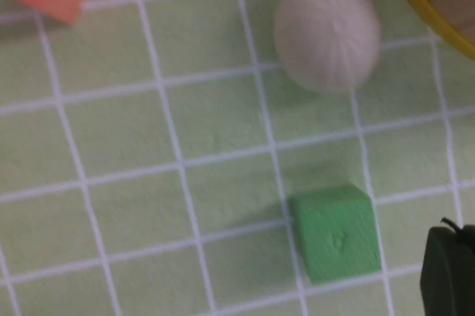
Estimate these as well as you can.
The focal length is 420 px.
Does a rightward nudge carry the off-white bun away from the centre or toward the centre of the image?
away from the centre
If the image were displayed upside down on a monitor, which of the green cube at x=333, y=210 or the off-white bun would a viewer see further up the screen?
the green cube
